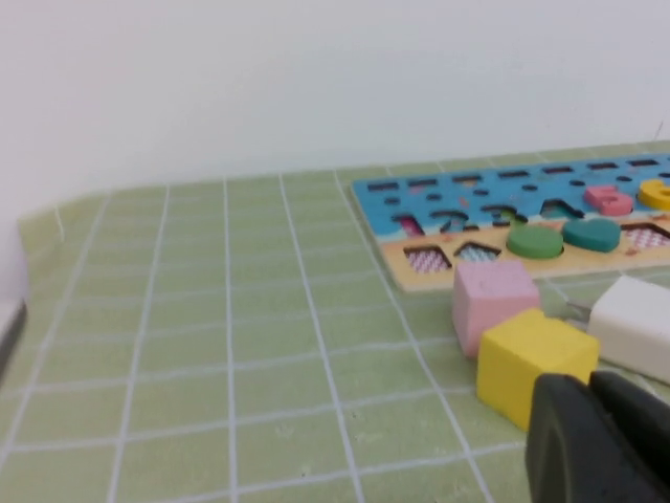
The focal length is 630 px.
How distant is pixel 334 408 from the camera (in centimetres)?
30.1

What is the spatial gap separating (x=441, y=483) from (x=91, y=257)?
30.4 cm

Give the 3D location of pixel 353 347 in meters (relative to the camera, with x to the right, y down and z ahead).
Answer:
(0.009, 0.049, 0.345)

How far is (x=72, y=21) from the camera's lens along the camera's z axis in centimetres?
50.3

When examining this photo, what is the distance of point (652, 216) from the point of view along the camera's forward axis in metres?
0.476

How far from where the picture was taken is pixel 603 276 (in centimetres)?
40.7

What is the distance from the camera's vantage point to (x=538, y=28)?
1.870 ft

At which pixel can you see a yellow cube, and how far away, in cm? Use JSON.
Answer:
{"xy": [529, 357], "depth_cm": 27.1}

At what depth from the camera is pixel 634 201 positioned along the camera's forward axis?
0.500 metres

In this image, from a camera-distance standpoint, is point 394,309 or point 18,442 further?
point 394,309

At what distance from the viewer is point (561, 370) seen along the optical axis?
26.9cm

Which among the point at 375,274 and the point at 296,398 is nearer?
the point at 296,398

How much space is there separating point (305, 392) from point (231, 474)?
2.29 inches

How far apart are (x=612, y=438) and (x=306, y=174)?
1.691 ft

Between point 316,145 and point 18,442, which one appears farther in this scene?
point 316,145

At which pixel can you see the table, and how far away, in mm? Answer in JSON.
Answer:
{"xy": [210, 347], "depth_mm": 350}

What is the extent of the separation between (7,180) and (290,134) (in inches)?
9.64

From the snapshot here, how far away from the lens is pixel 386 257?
1.407 feet

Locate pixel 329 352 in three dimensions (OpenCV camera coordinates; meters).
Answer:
(-0.004, 0.051, 0.341)
